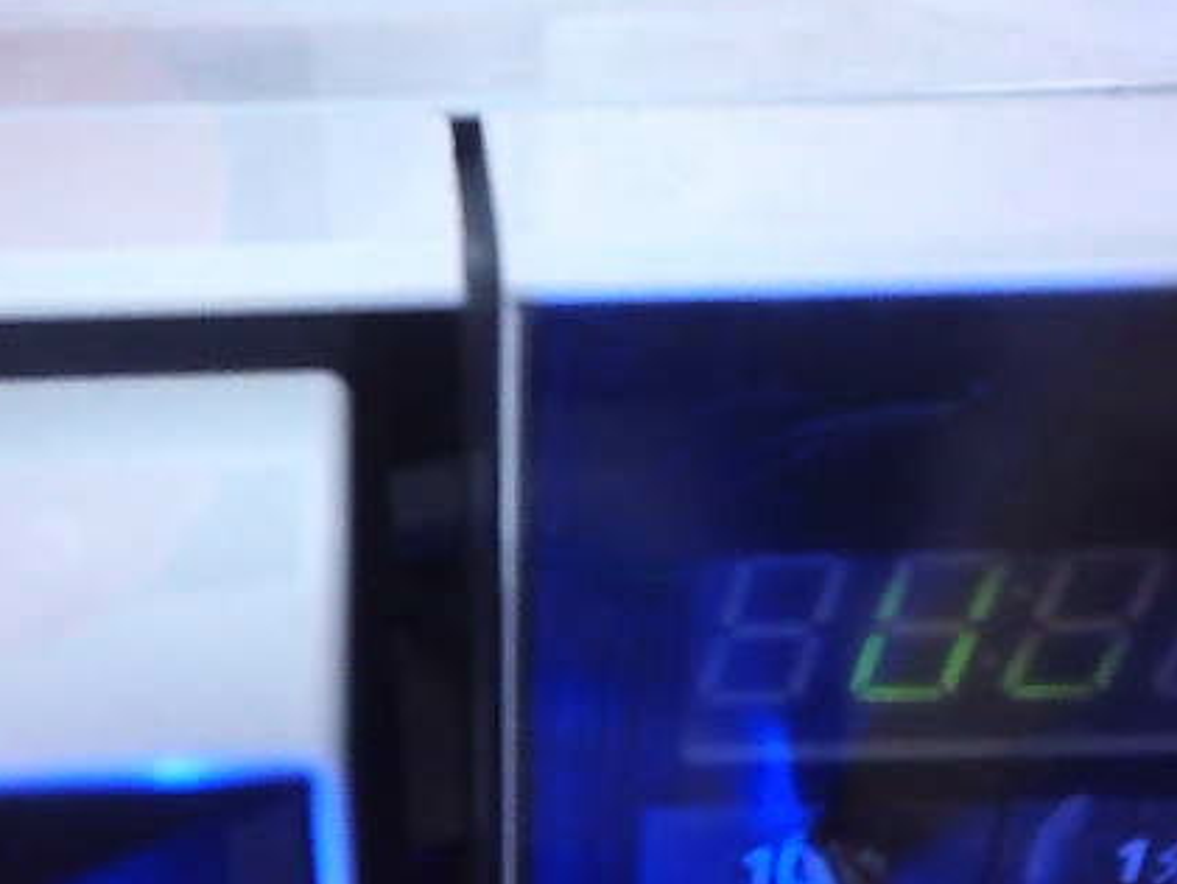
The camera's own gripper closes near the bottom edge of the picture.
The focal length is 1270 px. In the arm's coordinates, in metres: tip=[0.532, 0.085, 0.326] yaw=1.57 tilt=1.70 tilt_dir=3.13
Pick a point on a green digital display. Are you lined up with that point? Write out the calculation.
Green digital display: at (996, 636)
Going straight down, the gripper lands at: (319, 860)
Gap right in the picture: about 0.049 m
Gap up in the picture: about 0.002 m
Picture right, in the arm's axes = (cos(yaw), sin(yaw)) = (cos(1.57), sin(1.57)) = (0.001, 1.000)
Picture up, in the arm's axes = (-sin(yaw), cos(yaw)) = (-1.000, 0.001)
Move = gap right * picture right + gap up * picture up = 0.049 * (0.001, 1.000) + 0.002 * (-1.000, 0.001) = (-0.002, 0.049) m
Target = tip + move = (0.532, 0.085) + (-0.002, 0.049) = (0.530, 0.134) m
Distance to move = sqrt((-0.002)^2 + 0.049^2) = 0.049 m
Lined up (within 0.02 m)? 0.049 >= 0.02, so no
